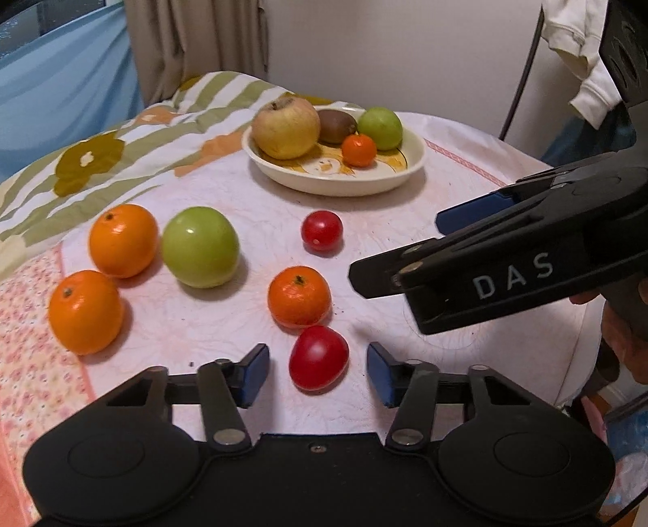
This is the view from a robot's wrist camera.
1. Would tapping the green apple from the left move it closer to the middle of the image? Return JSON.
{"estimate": "yes"}
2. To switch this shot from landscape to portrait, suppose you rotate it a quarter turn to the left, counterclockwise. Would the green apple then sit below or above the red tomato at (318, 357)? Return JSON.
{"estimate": "below"}
